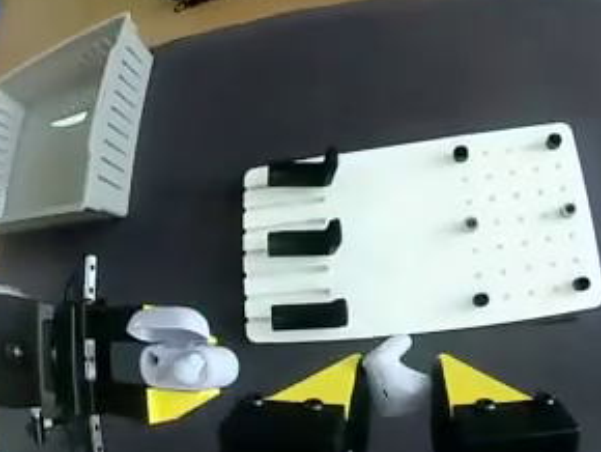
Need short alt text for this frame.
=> Robot grippers hold a white earbud and its open case near a white board on a dark surface.
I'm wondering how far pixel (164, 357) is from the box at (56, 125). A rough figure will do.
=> 516 millimeters
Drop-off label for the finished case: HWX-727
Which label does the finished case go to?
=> HWX-727
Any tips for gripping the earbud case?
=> Grip lightly, keep clear of the lid.
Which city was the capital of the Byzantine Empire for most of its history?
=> Constantinople was its capital for most of its history.
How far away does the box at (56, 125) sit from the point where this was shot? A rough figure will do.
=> 579 millimeters
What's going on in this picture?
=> One gripper with yellow fingertips holds a white earbud while another holds an open earbud case, with a white pegged board and a grey bin nearby.
